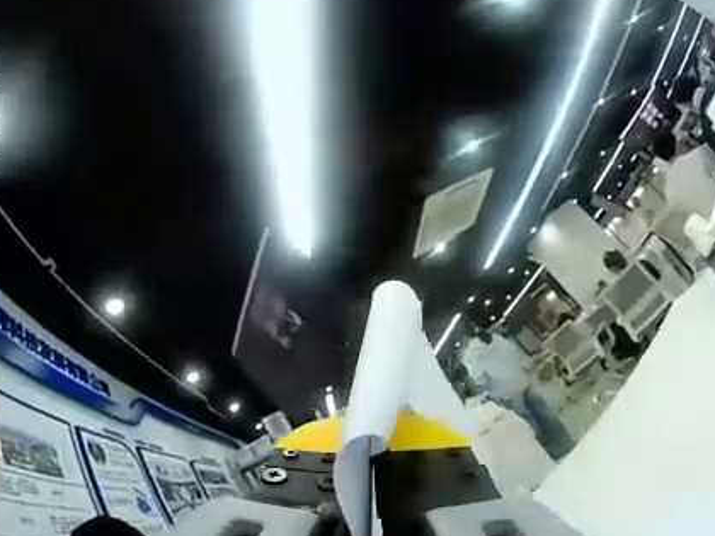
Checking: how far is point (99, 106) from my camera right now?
1.4 metres

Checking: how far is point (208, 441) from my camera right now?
3.8 metres

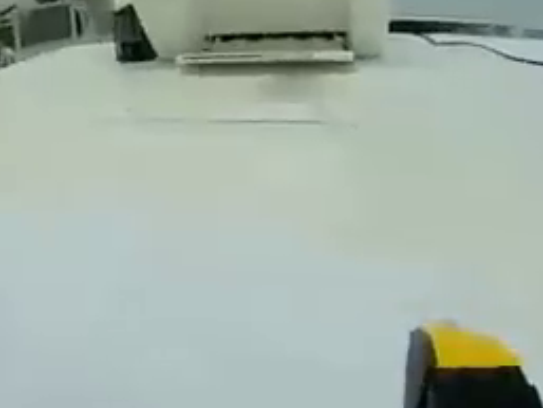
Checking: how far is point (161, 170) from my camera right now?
0.3 metres

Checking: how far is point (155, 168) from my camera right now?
0.3 metres

